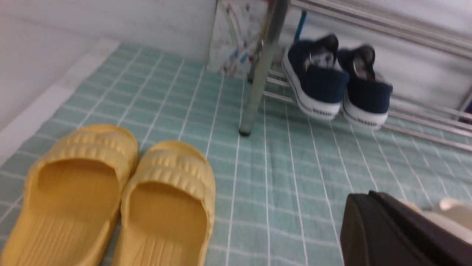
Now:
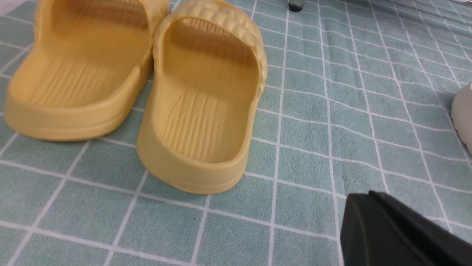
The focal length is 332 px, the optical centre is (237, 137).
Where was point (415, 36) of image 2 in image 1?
[346, 150]
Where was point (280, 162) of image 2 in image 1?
out of view
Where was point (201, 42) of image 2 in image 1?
[163, 185]
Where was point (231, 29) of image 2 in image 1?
[184, 187]
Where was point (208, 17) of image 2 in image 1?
[166, 180]
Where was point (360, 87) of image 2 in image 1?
[297, 212]
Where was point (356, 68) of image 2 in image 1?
[294, 191]
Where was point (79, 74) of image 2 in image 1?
[58, 231]
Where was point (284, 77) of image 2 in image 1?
[233, 208]
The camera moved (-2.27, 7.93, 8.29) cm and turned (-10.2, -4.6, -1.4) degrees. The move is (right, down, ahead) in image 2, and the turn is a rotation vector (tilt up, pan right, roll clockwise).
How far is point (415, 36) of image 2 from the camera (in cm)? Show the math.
Match in image 1: (346, 150)
Lens distortion: small
With the camera's turn undone = (346, 150) rotated by (10.2, 4.6, 1.4) degrees = (378, 93)
Shift in y = 93 - 36 = 57 px
Pixels from centre = 93 - 137 = -44 px
Depth = (focal length · move down - pixels from centre · move ahead) / shift = (332 · 7.93 - (-44) · 8.29) / 57 = (2632.76 - (-364.76)) / 57 = 2997.52 / 57 = 52.6 cm
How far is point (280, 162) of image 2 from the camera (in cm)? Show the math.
Match in image 1: out of view, so can't triangulate
Depth ≈ 27.3 cm
